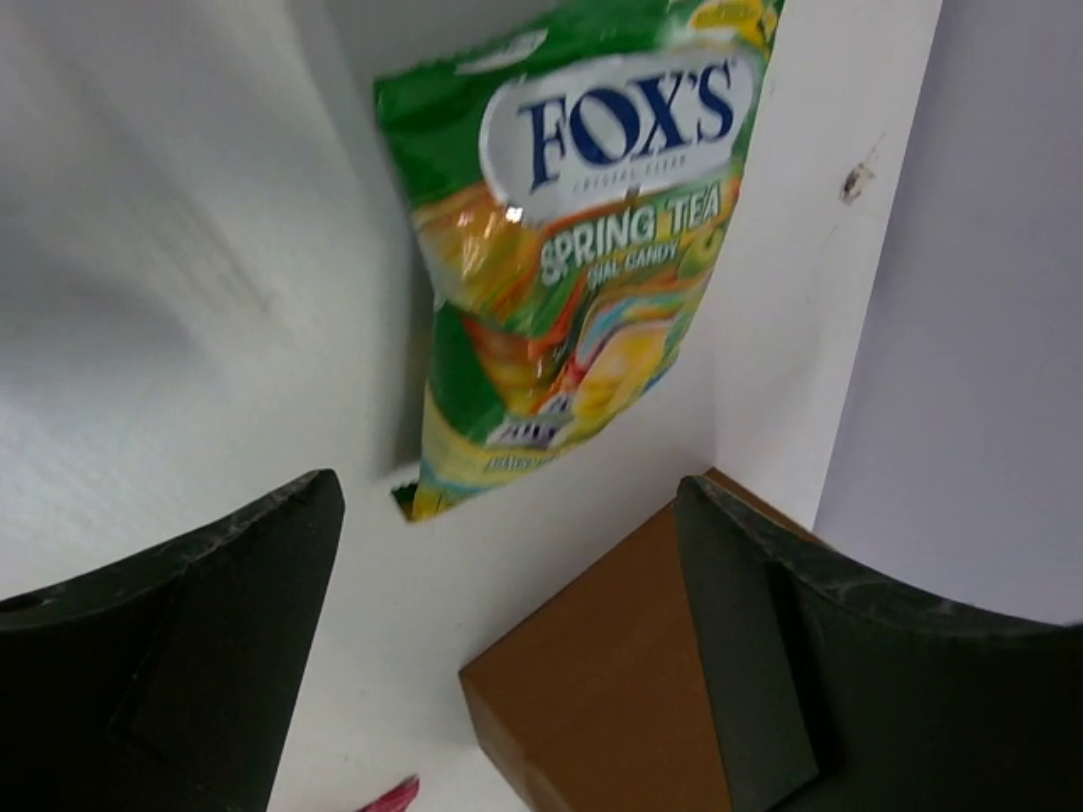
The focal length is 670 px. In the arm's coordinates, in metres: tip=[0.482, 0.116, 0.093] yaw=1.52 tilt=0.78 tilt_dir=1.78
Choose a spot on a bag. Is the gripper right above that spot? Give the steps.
Bag: at (569, 153)
Going straight down, the gripper lands at: (341, 356)
Offset right in the image ~ 0.053 m
Offset up in the image ~ 0.053 m
Image right, in the arm's axes = (cos(yaw), sin(yaw)) = (cos(1.52), sin(1.52)) = (0.051, 0.999)
Image up, in the arm's axes = (-sin(yaw), cos(yaw)) = (-0.999, 0.051)
Move = offset right * image right + offset up * image up = 0.053 * (0.051, 0.999) + 0.053 * (-0.999, 0.051) = (-0.050, 0.056) m
New position = tip + move = (0.482, 0.116) + (-0.050, 0.056) = (0.432, 0.172) m
Distance to move = sqrt((-0.050)**2 + 0.056**2) = 0.075 m
Lined up (within 0.02 m)? 0.075 >= 0.02, so no
